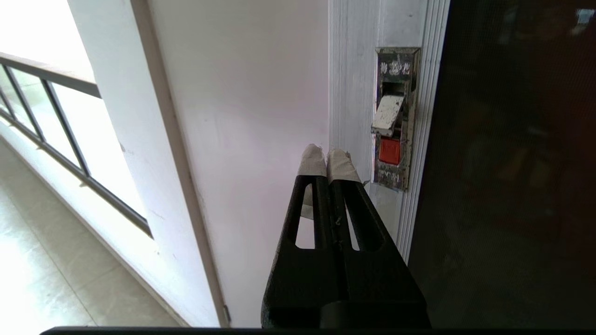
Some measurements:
Prompt: Tell me whether the surface at [256, 221] is closer to the camera than the balcony railing at pixel [46, 117]. True or false?
Response: true

Prompt: Which is farther out, the surface at [190, 241] or the surface at [145, 283]? Reply in plain English.
Response: Of the surface at [190, 241] and the surface at [145, 283], the one farther from the camera is the surface at [145, 283].

Prompt: What's the depth of the surface at [16, 278] in this frame? Reply in plain English.
Response: Along the camera's viewing axis, the surface at [16, 278] is 2.04 m out.

Prompt: distance from camera to the surface at [128, 309]? Reply in plain English.
Response: The surface at [128, 309] appears at a camera distance of 1.76 m.

